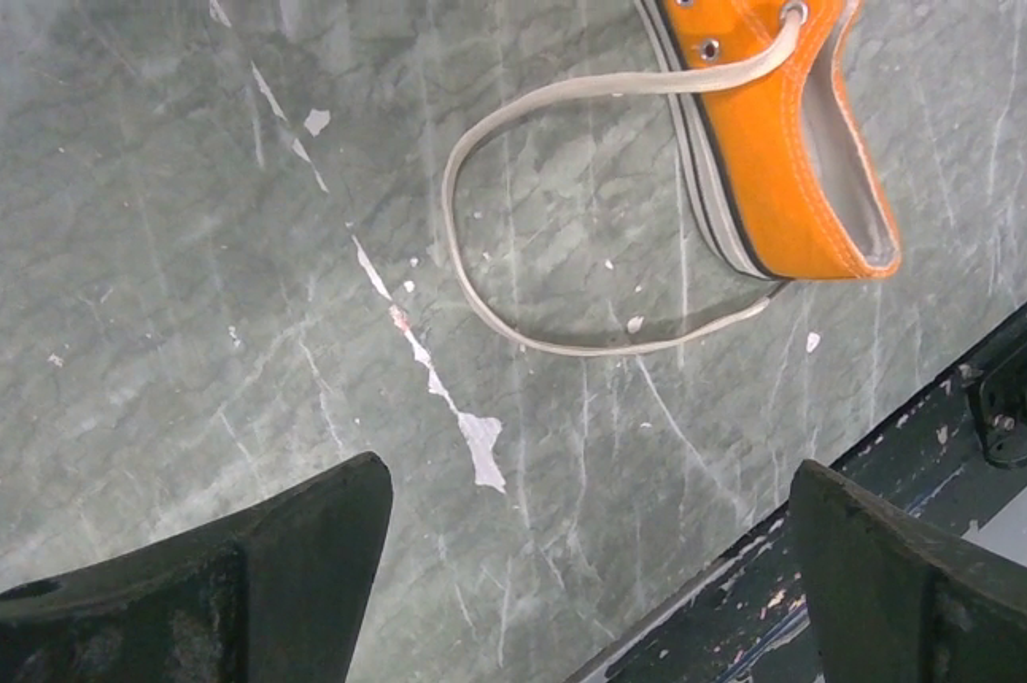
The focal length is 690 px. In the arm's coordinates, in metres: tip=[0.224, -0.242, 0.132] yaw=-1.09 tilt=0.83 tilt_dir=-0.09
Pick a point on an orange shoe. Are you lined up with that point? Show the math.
Orange shoe: pixel (782, 183)
Going straight down, the gripper lands at: (429, 367)
Error right in the picture: about 0.118 m
Error up in the picture: about 0.068 m
Picture right, in the arm's axes = (cos(yaw), sin(yaw)) = (cos(-1.09), sin(-1.09)) = (0.462, -0.887)
Picture up, in the arm's axes = (-sin(yaw), cos(yaw)) = (0.887, 0.462)
Move = error right * picture right + error up * picture up = 0.118 * (0.462, -0.887) + 0.068 * (0.887, 0.462) = (0.115, -0.073) m
Goal = tip + move = (0.224, -0.242) + (0.115, -0.073) = (0.339, -0.315) m
Distance to move = sqrt(0.115^2 + (-0.073)^2) = 0.136 m
Lined up (within 0.02 m)? 0.136 >= 0.02, so no
